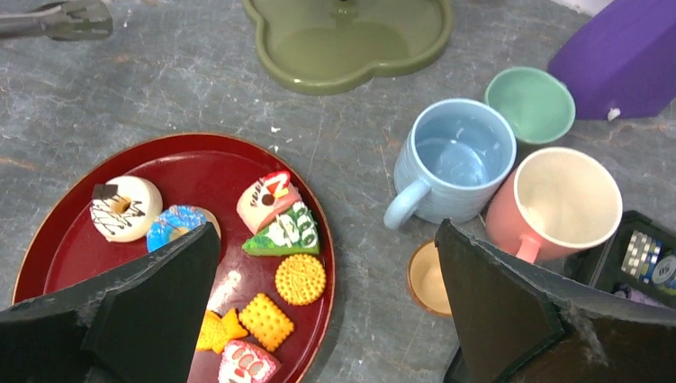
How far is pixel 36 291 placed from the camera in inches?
14.55

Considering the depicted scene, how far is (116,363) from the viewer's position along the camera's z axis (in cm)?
7.8

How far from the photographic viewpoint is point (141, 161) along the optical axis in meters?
0.421

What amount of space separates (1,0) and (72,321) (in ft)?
2.270

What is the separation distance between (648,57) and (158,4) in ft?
1.872

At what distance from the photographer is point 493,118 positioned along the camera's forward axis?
13.78 inches

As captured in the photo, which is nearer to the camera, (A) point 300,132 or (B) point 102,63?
(A) point 300,132

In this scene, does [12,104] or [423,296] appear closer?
[423,296]

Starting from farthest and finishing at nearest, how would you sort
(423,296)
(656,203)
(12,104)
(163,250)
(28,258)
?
(12,104)
(656,203)
(28,258)
(423,296)
(163,250)

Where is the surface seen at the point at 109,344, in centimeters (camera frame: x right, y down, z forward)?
(-4.5, 3.0, 7.5)

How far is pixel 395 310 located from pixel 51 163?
1.352ft

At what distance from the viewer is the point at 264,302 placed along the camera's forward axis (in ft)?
1.186

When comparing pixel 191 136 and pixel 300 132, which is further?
pixel 300 132

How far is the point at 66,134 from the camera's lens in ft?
1.467

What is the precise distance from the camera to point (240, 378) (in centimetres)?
31.4

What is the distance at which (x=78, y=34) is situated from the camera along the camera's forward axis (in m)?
0.427

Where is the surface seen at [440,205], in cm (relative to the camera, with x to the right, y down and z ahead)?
(9.4, 1.3, 35.8)

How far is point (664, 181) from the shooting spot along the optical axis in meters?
0.414

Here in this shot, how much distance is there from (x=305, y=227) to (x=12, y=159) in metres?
0.360

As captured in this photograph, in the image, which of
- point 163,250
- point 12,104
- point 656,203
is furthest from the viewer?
point 12,104

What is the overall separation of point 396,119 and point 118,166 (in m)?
0.310

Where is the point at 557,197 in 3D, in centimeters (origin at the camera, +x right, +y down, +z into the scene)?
(19.9, 0.6, 35.4)

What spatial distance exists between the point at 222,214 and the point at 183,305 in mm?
301
